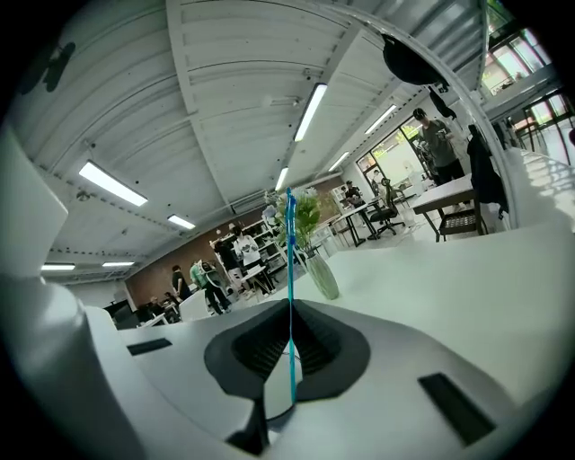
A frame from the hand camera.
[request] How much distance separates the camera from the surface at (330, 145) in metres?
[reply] 5.4 m.
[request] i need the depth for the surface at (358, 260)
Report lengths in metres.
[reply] 0.6 m.
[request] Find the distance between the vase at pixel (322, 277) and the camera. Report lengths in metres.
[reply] 0.4 m.
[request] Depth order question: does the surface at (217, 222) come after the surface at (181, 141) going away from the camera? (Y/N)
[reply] Y.
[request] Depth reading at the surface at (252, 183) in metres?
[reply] 5.5 m.
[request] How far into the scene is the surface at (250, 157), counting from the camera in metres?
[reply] 3.9 m.
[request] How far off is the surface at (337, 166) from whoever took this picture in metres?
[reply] 6.3 m.
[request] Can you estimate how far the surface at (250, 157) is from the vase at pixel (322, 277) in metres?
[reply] 4.4 m.
